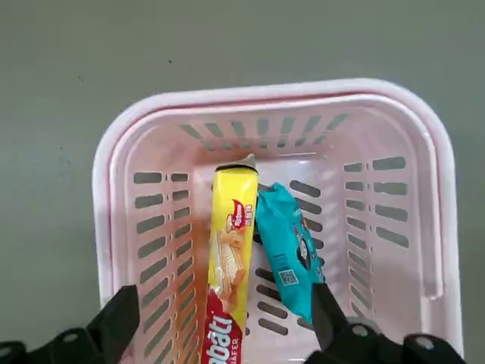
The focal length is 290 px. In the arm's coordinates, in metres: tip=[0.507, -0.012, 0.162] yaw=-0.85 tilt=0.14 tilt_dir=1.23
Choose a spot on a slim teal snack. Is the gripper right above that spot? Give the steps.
Slim teal snack: pixel (292, 253)
Spot straight below the gripper: (237, 257)
Gap right in the picture ≈ 0.045 m
Gap up in the picture ≈ -0.008 m
Picture right, in the arm's axes = (cos(yaw), sin(yaw)) = (cos(-0.85), sin(-0.85)) = (0.660, -0.751)
Picture up, in the arm's axes = (-sin(yaw), cos(yaw)) = (0.751, 0.660)
Move = gap right · picture right + gap up · picture up = 0.045 · (0.660, -0.751) + (-0.008) · (0.751, 0.660) = (0.024, -0.039) m
Goal = tip + move = (0.507, -0.012) + (0.024, -0.039) = (0.531, -0.051) m
Distance to move = √(0.024² + (-0.039)²) = 0.046 m
Lined up (within 0.02 m)? 0.046 ≥ 0.02, so no
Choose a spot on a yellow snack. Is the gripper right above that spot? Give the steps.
Yellow snack: pixel (228, 262)
Spot straight below the gripper: (237, 257)
Gap right in the picture ≈ -0.007 m
Gap up in the picture ≈ -0.003 m
Picture right, in the arm's axes = (cos(yaw), sin(yaw)) = (cos(-0.85), sin(-0.85)) = (0.660, -0.751)
Picture up, in the arm's axes = (-sin(yaw), cos(yaw)) = (0.751, 0.660)
Move = gap right · picture right + gap up · picture up = -0.007 · (0.660, -0.751) + (-0.003) · (0.751, 0.660) = (-0.007, 0.003) m
Goal = tip + move = (0.507, -0.012) + (-0.007, 0.003) = (0.500, -0.009) m
Distance to move = √((-0.007)² + 0.003²) = 0.008 m
Lined up (within 0.02 m)? 0.008 < 0.02, so yes
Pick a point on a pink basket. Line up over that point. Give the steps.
Pink basket: pixel (267, 91)
Spot straight below the gripper: (237, 257)
Gap right in the picture ≈ 0.022 m
Gap up in the picture ≈ 0.104 m
Picture right, in the arm's axes = (cos(yaw), sin(yaw)) = (cos(-0.85), sin(-0.85)) = (0.660, -0.751)
Picture up, in the arm's axes = (-sin(yaw), cos(yaw)) = (0.751, 0.660)
Move = gap right · picture right + gap up · picture up = 0.022 · (0.660, -0.751) + 0.104 · (0.751, 0.660) = (0.093, 0.052) m
Goal = tip + move = (0.507, -0.012) + (0.093, 0.052) = (0.600, 0.040) m
Distance to move = √(0.093² + 0.052²) = 0.107 m
Lined up to begin with (within 0.02 m)? 0.107 ≥ 0.02, so no
